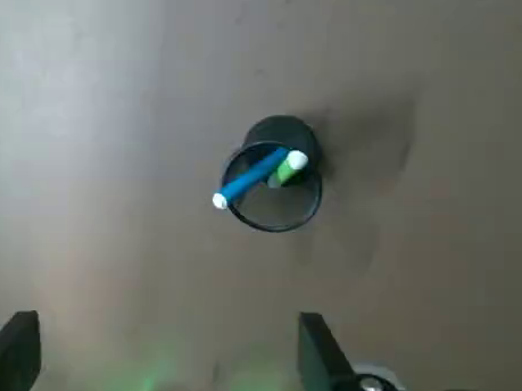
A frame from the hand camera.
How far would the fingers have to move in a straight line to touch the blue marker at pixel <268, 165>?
About 24.1 centimetres.

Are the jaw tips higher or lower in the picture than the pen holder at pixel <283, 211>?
Lower.

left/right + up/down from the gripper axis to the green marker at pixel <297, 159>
9.0 centimetres to the right and 3.3 centimetres up.

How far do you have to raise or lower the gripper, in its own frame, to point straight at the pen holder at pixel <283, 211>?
3.0 centimetres down.

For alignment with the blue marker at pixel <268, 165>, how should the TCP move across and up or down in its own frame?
7.0 centimetres to the right and 2.6 centimetres up.

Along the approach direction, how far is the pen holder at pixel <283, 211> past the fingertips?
About 29.1 centimetres.

